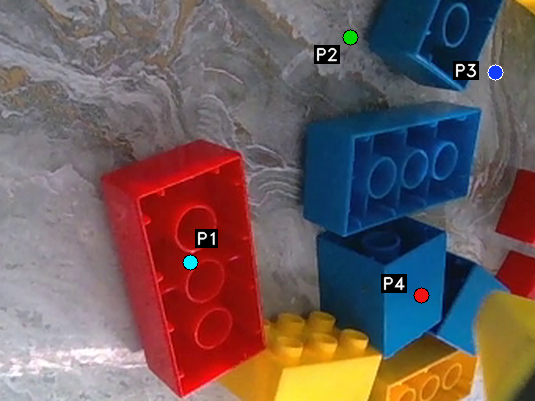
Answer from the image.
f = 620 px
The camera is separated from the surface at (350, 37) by twenty centimetres.
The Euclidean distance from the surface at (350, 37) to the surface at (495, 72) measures nine centimetres.
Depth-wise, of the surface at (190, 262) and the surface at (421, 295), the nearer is the surface at (190, 262).
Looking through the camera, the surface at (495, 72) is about twenty-six centimetres away.
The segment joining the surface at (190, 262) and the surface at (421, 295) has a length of nine centimetres.
